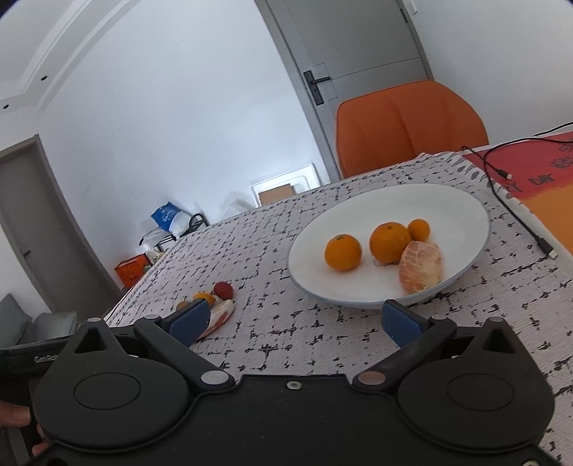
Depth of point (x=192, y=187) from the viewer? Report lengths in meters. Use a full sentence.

The z-distance from the camera to point (x=192, y=187) is 1.919 metres.

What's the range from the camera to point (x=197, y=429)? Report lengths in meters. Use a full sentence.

The image puts point (x=197, y=429) at a depth of 0.039 metres.

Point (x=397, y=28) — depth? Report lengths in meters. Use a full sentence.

The range from the camera to point (x=397, y=28) is 1.194 metres.

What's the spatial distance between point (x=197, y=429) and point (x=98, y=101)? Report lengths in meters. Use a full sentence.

From point (x=197, y=429) to point (x=98, y=101) it is 2.566 metres.

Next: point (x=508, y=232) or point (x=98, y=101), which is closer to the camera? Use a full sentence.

Measured from the camera, the closer of point (x=508, y=232) and point (x=98, y=101) is point (x=508, y=232).

